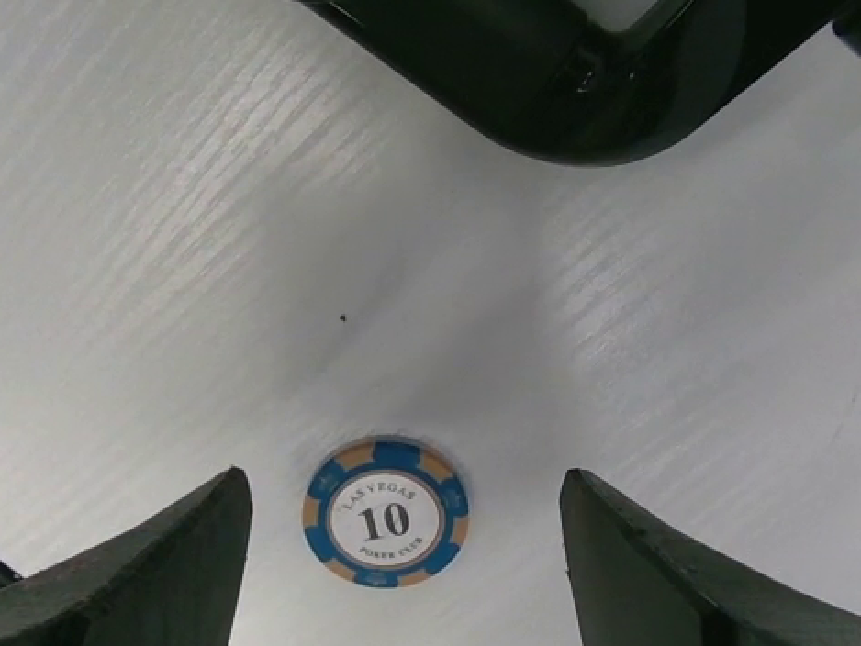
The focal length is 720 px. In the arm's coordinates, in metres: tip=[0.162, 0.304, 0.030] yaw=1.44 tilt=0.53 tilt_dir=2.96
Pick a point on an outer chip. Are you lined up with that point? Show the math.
Outer chip: at (384, 511)
Where the gripper would land: (404, 447)
Gap right in the picture ~ -0.005 m
Gap up in the picture ~ -0.018 m
Picture right, in the arm's axes = (cos(yaw), sin(yaw)) = (cos(1.44), sin(1.44)) = (0.130, 0.991)
Picture up, in the arm's axes = (-sin(yaw), cos(yaw)) = (-0.991, 0.130)
Move = gap right * picture right + gap up * picture up = -0.005 * (0.130, 0.991) + (-0.018) * (-0.991, 0.130) = (0.017, -0.007) m
New position = tip + move = (0.162, 0.304) + (0.017, -0.007) = (0.179, 0.297) m
Length of the move = sqrt(0.017**2 + (-0.007)**2) = 0.018 m
Lined up (within 0.02 m)? 0.018 < 0.02, so yes
